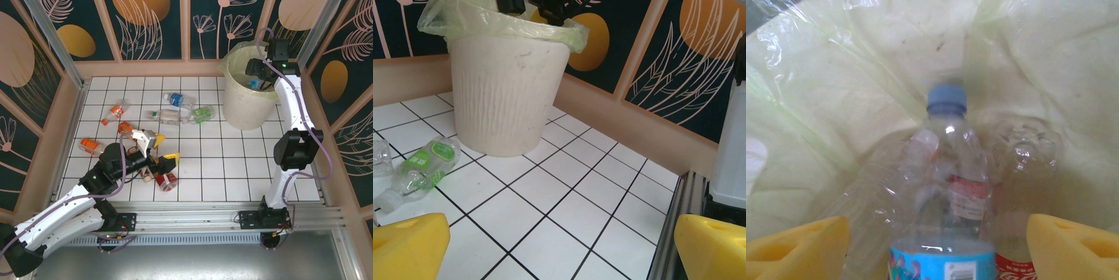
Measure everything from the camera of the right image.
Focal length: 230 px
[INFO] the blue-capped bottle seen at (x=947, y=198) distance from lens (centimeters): 11
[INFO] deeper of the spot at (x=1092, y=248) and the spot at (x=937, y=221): spot at (x=937, y=221)
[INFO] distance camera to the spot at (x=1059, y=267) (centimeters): 7
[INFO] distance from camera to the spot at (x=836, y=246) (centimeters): 8
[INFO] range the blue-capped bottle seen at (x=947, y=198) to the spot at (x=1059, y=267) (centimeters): 5
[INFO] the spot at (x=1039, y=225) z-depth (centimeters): 8
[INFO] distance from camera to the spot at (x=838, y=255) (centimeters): 9
